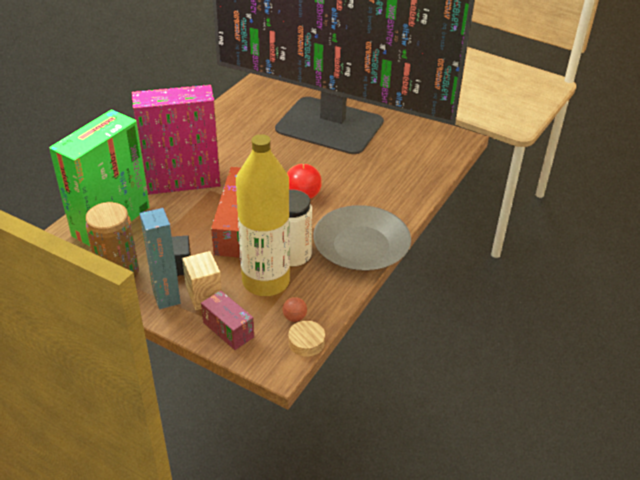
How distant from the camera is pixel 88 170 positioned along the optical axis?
1.43m

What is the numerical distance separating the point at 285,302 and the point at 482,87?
1.37 m

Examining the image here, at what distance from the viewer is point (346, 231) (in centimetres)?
157.8

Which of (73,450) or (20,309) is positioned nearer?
(20,309)

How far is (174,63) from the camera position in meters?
3.48

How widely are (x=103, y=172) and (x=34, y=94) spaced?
201.1 cm

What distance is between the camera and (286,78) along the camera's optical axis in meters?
1.83

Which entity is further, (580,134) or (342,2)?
(580,134)

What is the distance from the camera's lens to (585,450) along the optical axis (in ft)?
6.70

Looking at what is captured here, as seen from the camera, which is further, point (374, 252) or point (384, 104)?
point (384, 104)

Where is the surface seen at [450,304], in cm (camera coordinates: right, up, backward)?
(39.6, -19.6, -242.0)

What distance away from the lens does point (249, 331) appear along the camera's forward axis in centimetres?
135.0

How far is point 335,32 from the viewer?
1.70m

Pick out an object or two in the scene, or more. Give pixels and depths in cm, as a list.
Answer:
- plate (362, 237): 156.6 cm
- box (160, 257): 134.0 cm

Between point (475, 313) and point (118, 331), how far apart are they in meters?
1.75

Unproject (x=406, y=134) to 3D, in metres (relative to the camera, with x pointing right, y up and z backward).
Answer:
(0.200, 0.244, -1.845)

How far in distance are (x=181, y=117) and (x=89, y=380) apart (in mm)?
775

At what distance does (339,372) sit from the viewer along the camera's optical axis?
87.22 inches
